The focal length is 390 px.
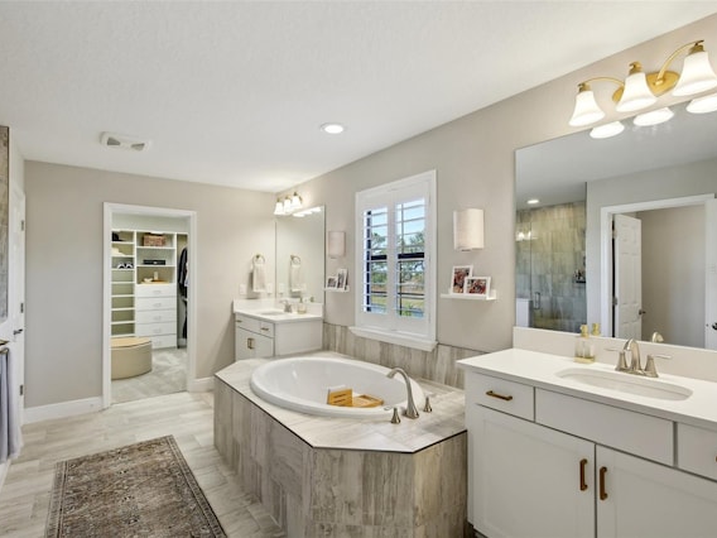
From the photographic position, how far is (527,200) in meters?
2.29

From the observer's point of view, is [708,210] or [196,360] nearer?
[708,210]

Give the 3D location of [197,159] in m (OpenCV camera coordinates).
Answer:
(-1.48, -1.00, 3.59)

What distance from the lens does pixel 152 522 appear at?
2.13m

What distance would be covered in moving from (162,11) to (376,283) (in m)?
2.37

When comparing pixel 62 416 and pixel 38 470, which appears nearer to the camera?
pixel 38 470

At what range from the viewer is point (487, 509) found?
185 centimetres

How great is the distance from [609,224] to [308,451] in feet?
5.99

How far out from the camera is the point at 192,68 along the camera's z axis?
200 centimetres

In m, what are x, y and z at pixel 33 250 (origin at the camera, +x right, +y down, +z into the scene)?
(-2.98, -0.17, 3.55)

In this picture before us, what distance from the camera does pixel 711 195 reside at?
1661mm

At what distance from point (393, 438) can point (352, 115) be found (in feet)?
6.48

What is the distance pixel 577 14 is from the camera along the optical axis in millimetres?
1617

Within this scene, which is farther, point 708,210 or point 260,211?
point 260,211

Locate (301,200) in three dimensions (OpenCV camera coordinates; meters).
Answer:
(-0.65, -0.77, 4.41)

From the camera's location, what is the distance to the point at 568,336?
210cm

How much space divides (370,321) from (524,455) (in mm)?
1871

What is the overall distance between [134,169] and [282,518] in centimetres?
349

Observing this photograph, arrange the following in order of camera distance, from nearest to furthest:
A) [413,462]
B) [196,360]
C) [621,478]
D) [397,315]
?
[621,478], [413,462], [397,315], [196,360]

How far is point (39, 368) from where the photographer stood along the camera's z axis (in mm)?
3572

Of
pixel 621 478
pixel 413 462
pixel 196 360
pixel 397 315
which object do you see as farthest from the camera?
pixel 196 360

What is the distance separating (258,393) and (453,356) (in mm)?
1316

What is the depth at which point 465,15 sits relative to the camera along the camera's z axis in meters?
1.61
